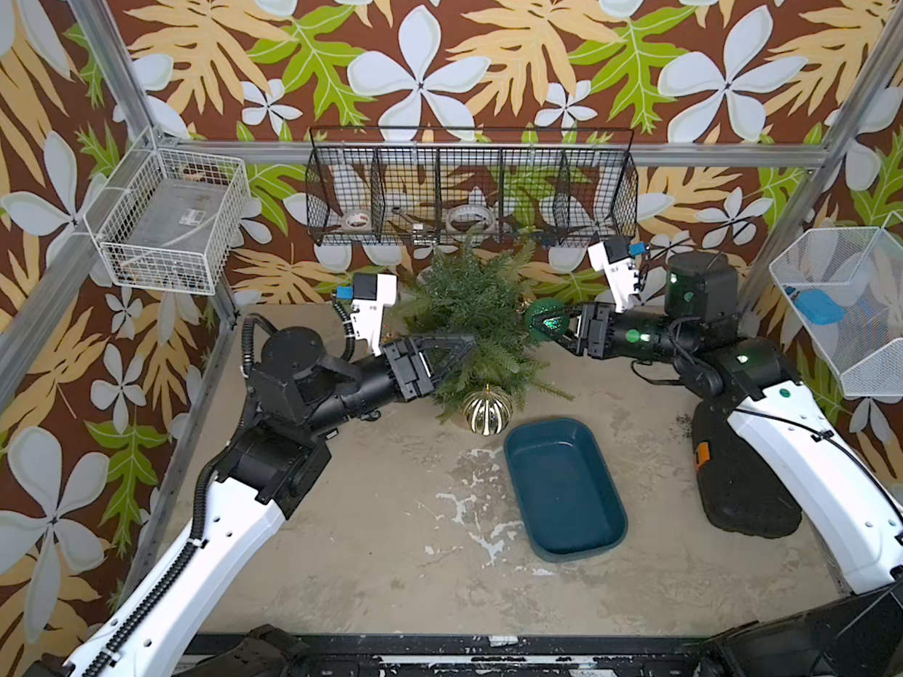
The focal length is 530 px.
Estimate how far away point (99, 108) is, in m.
0.822
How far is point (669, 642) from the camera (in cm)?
81.8
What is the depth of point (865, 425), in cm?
88.7
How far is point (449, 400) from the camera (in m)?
0.819
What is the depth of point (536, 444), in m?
1.002
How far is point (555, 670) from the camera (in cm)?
77.8
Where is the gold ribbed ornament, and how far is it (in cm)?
(487, 412), 75.4 cm
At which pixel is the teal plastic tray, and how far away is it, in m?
(567, 496), 0.947 m
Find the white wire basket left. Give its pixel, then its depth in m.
(164, 215), 0.876 m
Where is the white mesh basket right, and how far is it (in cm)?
(889, 322), 83.1 cm
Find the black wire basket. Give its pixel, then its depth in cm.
(441, 185), 99.0 cm
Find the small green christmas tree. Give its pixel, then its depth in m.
(469, 281), 0.794 m
